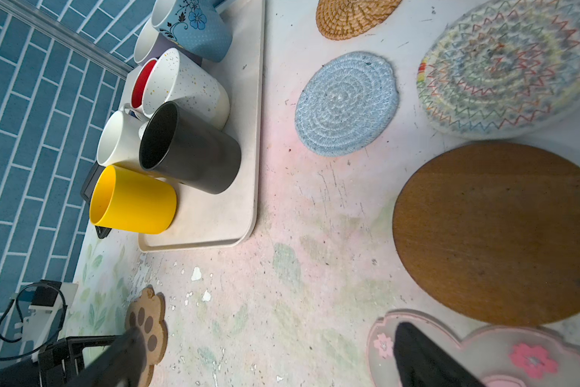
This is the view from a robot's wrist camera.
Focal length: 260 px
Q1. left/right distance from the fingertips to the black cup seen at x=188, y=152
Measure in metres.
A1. left by 0.082

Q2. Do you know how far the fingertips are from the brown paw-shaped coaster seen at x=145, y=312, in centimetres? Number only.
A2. 37.5

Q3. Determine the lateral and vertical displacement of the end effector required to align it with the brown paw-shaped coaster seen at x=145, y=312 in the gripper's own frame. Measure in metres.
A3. left by 0.184 / down by 0.247

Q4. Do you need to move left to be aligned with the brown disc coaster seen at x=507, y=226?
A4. no

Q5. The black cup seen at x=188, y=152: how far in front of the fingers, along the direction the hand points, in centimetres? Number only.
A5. 20.7

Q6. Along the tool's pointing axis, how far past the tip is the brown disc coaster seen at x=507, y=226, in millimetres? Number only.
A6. 71

